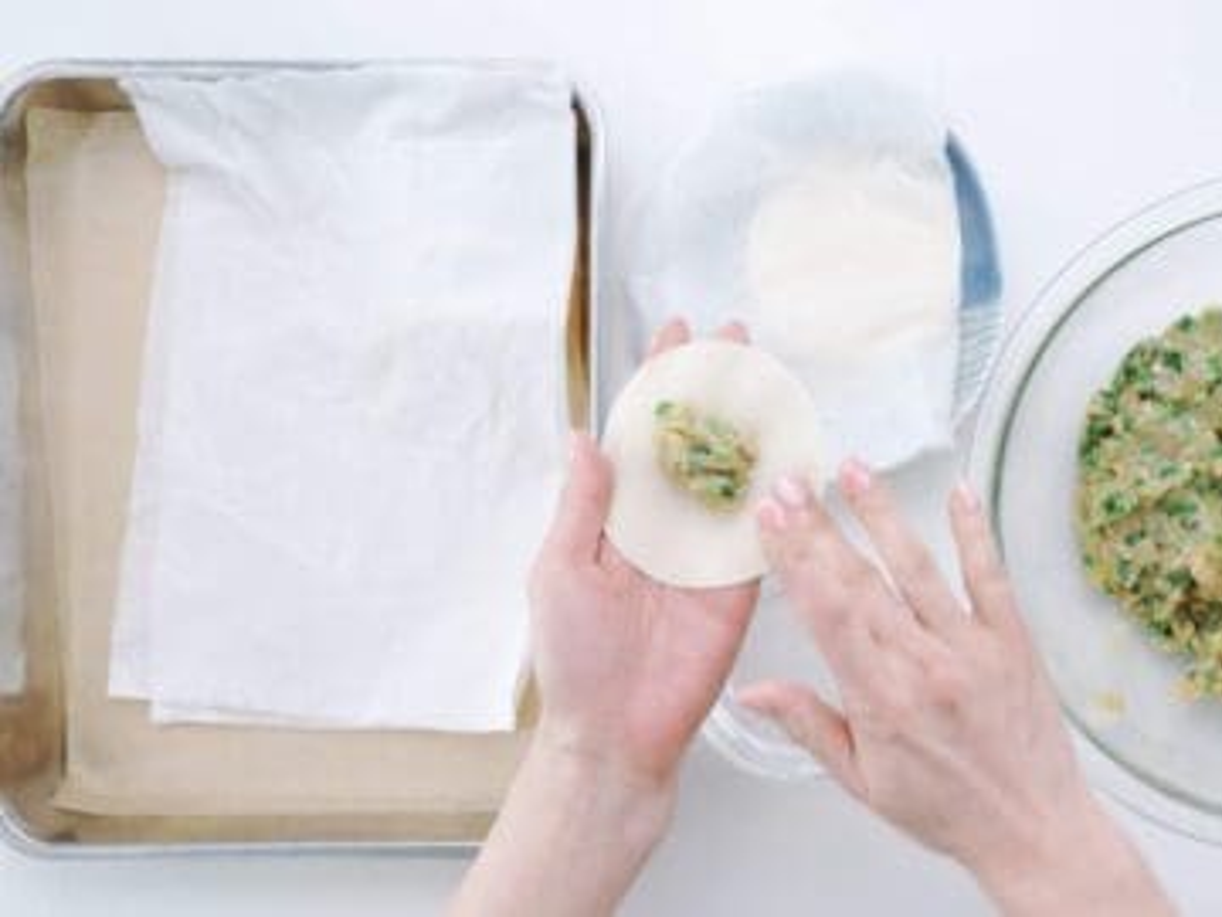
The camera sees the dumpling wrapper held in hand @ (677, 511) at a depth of 87.5 centimetres.
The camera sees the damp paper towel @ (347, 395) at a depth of 92.2 centimetres.
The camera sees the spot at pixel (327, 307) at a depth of 92.2 centimetres.
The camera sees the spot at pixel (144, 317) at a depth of 93.4 centimetres.
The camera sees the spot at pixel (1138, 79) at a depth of 95.4 centimetres.
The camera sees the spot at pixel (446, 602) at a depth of 91.8 centimetres.
